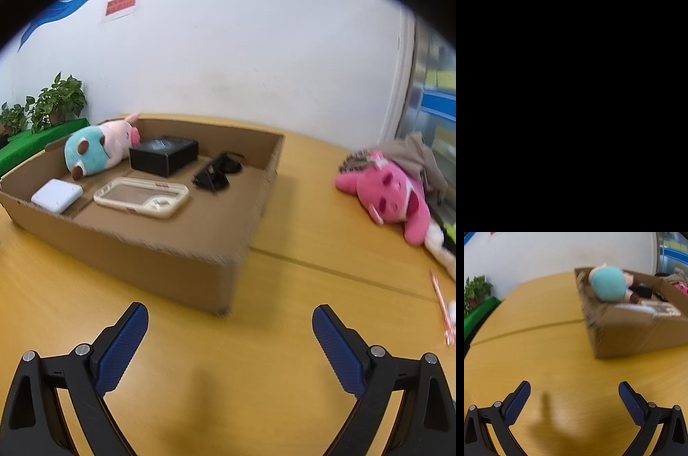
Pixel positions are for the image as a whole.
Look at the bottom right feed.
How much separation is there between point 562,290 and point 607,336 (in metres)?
0.35

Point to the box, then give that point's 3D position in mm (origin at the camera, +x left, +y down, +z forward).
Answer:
(645, 332), at (-87, -16, 113)

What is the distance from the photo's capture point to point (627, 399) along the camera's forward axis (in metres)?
0.08

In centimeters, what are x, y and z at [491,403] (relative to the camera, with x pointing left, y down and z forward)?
(14.0, 9.6, 11.2)

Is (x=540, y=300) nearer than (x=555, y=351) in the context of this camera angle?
No

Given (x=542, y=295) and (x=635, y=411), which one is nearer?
(x=635, y=411)

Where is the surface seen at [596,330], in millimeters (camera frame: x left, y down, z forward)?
(-22, -14, 110)

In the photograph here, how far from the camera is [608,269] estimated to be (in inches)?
7.39

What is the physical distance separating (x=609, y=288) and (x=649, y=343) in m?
0.14

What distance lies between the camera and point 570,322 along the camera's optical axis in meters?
0.23

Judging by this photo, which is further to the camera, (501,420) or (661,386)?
(661,386)

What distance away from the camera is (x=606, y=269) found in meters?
0.19

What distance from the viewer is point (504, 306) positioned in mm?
386

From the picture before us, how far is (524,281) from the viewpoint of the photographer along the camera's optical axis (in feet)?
2.50

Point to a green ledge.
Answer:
(464, 328)

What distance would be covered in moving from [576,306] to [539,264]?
0.77 meters

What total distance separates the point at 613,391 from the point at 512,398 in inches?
4.52

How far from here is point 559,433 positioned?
0.09m

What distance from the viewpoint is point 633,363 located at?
14.4 centimetres
